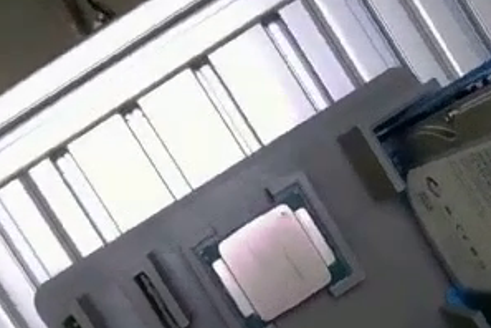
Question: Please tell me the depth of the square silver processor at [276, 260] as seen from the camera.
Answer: Approximately 28.9 cm.

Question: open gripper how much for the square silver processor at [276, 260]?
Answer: 4.9 cm

